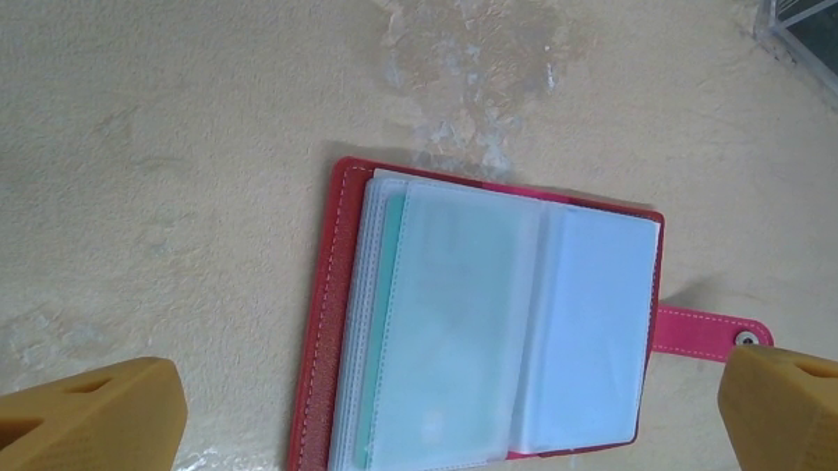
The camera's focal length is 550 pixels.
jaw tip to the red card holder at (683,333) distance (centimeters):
19.4
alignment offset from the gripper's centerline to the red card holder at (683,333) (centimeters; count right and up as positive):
[11.0, -10.2]
